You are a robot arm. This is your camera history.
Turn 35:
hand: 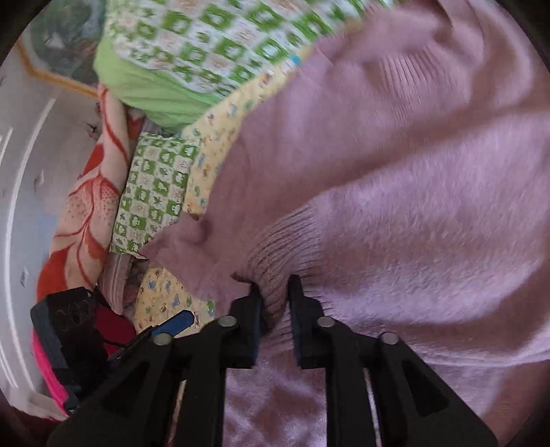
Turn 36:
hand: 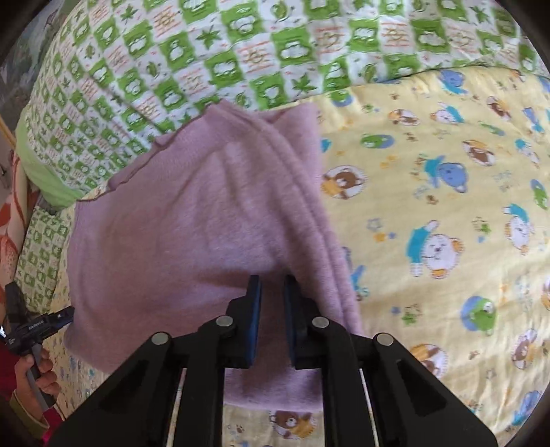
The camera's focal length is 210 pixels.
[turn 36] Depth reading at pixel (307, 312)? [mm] 85 mm
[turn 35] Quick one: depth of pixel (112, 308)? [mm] 466 mm
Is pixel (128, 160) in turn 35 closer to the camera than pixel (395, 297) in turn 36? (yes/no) No
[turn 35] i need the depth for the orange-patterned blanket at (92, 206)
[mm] 438 mm
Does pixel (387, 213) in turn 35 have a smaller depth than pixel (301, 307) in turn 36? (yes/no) No
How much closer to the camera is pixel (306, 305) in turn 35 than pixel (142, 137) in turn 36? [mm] 170 mm
